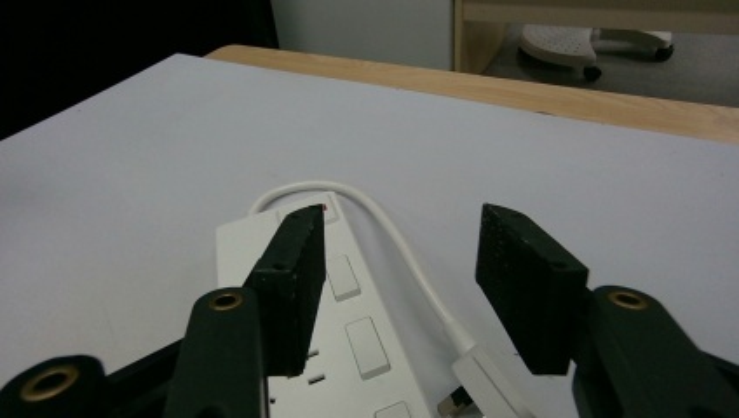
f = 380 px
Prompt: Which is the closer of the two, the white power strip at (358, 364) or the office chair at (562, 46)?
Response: The white power strip.

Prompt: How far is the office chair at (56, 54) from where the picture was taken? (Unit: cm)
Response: About 78.7 centimeters.

